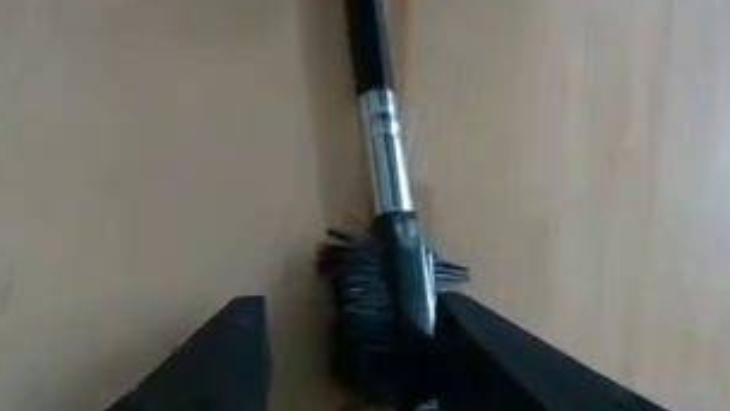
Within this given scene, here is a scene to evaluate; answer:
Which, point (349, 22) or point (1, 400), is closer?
point (1, 400)

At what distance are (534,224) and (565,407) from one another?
0.154 ft

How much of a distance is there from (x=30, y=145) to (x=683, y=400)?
0.098 metres

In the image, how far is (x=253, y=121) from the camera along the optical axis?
0.109 m

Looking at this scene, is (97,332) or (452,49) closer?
(97,332)

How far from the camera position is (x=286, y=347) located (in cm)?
10.0

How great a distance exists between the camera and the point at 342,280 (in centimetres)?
10.4

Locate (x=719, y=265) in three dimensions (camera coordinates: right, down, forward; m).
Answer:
(0.054, 0.009, 0.126)

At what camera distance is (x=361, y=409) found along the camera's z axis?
3.98 inches

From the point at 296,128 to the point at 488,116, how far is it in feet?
0.100

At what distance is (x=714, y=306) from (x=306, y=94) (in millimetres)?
70

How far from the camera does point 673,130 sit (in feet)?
0.434

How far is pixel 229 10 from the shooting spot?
0.113 meters

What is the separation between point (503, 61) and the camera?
0.413ft

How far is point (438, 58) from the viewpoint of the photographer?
0.122m

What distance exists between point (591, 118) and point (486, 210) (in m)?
0.026

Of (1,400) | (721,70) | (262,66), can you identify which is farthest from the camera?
(721,70)

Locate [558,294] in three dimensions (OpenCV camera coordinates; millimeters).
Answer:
(27, 13, 116)

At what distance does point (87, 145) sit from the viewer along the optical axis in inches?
3.94

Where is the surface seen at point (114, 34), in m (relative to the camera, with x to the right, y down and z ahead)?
(-0.035, -0.024, 0.106)

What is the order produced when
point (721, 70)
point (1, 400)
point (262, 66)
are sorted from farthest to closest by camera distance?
1. point (721, 70)
2. point (262, 66)
3. point (1, 400)

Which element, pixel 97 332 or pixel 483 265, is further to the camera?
pixel 483 265
